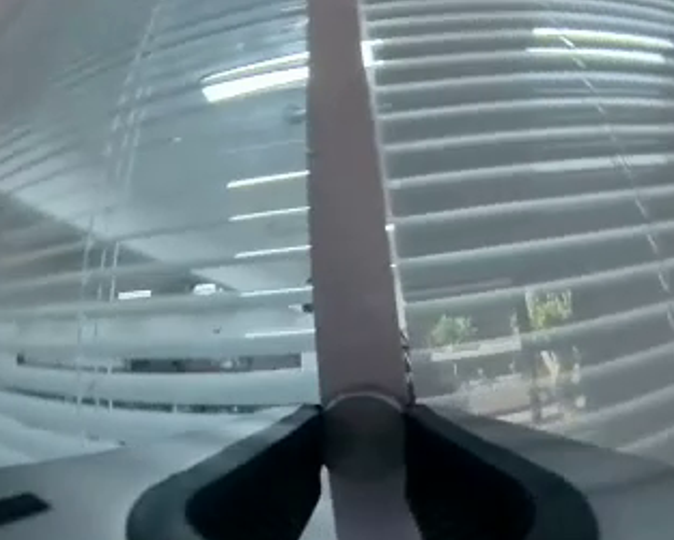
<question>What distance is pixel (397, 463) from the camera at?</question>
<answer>Depth: 4.1 in.</answer>
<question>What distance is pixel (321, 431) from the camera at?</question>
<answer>Depth: 4.2 in.</answer>
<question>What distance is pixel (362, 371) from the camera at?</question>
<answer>Depth: 4.5 in.</answer>
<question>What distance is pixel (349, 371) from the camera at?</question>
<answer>Depth: 4.5 in.</answer>
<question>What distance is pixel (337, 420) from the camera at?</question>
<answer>Depth: 4.3 in.</answer>
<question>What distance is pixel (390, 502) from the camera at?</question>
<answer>Depth: 4.1 in.</answer>
